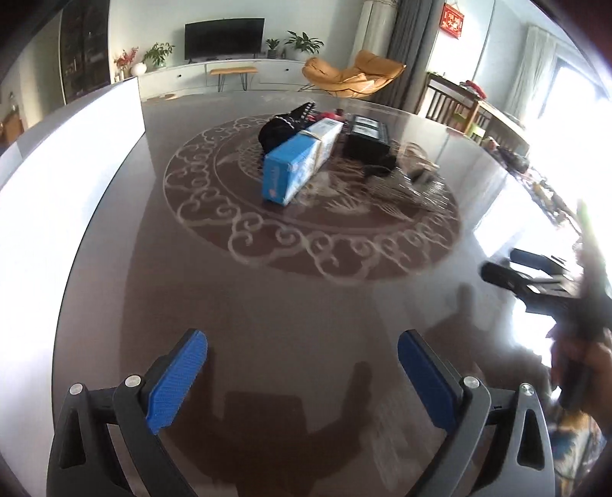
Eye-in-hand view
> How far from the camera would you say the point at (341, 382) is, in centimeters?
11.9 cm.
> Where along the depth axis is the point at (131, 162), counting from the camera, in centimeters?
22.2 cm.
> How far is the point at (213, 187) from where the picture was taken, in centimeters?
20.1 cm.
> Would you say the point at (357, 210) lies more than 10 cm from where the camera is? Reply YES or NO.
YES.
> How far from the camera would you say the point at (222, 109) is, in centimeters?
34.2 cm.
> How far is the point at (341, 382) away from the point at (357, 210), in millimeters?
148 mm.
